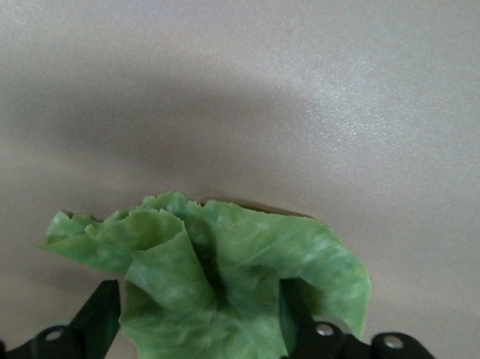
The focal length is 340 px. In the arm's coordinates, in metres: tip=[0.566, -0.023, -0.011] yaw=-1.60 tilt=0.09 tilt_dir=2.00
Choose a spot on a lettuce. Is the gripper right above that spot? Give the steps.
Lettuce: pixel (203, 268)
Going straight down, the gripper lands at: (199, 290)
Gap right in the image ~ 0.004 m
Gap up in the image ~ 0.020 m
Image right, in the arm's axes = (cos(yaw), sin(yaw)) = (cos(-1.60), sin(-1.60)) = (-0.029, -1.000)
Image up, in the arm's axes = (-sin(yaw), cos(yaw)) = (1.000, -0.029)
Move = gap right * image right + gap up * image up = 0.004 * (-0.029, -1.000) + 0.020 * (1.000, -0.029) = (0.020, -0.005) m
Target = tip + move = (0.566, -0.023) + (0.020, -0.005) = (0.586, -0.028) m
Length of the move = sqrt(0.020**2 + (-0.005)**2) = 0.021 m
Lined up (within 0.02 m)? 0.021 >= 0.02, so no
